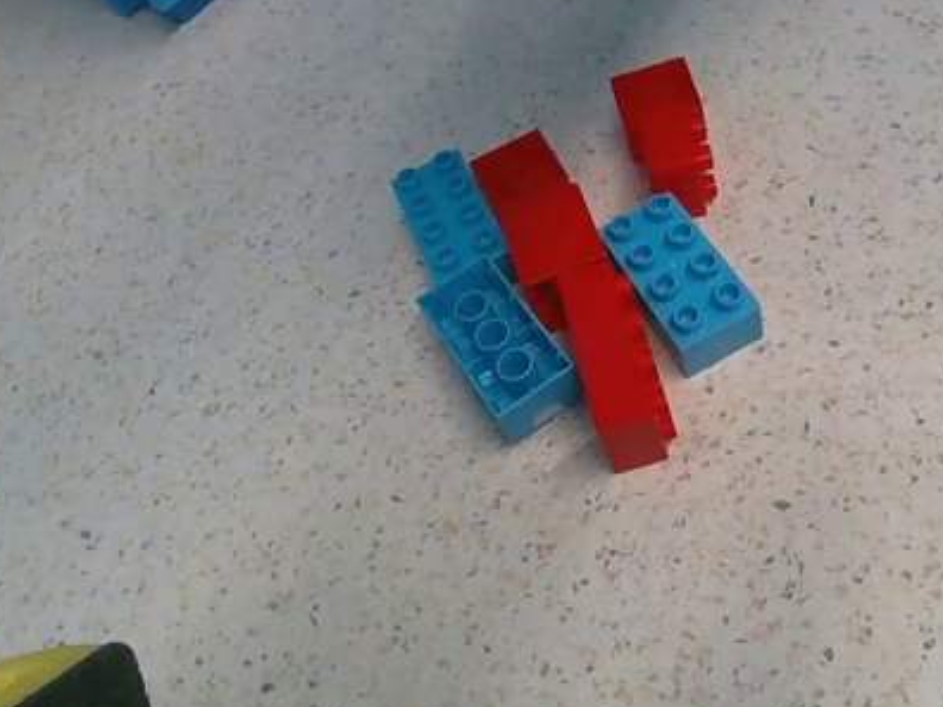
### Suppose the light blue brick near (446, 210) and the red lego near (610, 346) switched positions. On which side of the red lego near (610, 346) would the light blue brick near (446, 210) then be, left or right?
right

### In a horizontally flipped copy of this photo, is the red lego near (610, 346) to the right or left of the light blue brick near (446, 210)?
left

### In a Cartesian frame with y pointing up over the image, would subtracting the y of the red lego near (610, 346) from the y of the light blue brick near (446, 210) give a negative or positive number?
positive

